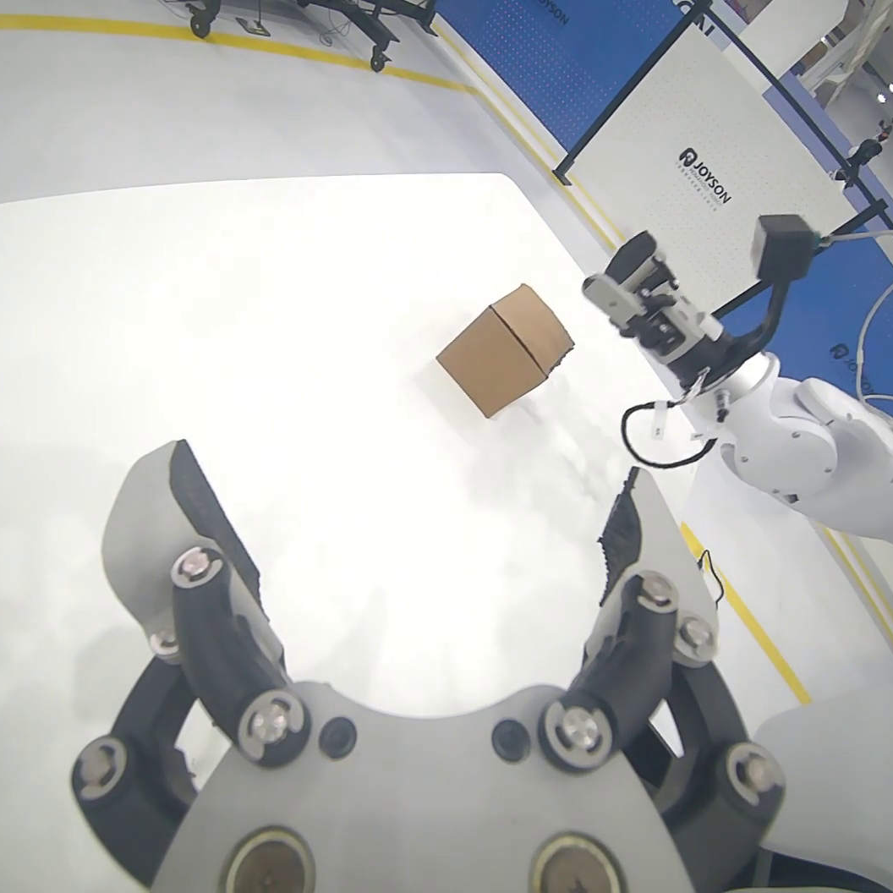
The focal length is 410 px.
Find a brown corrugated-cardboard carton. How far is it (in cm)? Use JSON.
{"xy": [507, 352], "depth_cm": 36.4}
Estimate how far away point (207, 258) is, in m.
0.304
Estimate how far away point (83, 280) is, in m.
0.247
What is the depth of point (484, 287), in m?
0.505
